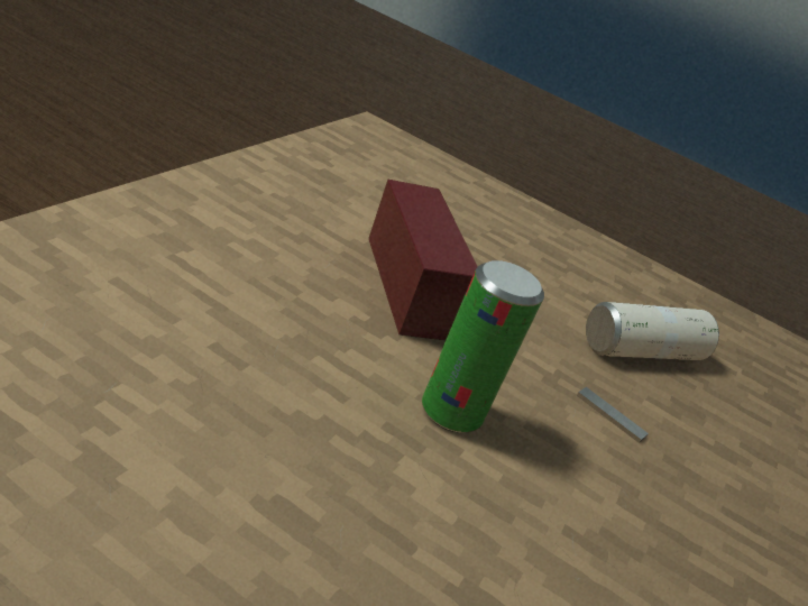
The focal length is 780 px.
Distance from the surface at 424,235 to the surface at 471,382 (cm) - 18.0 cm
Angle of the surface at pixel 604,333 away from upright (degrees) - 0 degrees
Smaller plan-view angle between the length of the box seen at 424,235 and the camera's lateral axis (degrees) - 78 degrees
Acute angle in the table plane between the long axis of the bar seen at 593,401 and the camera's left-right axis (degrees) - 43 degrees
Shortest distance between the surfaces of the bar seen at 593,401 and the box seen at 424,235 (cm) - 11.9 cm
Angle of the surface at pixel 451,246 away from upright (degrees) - 90 degrees
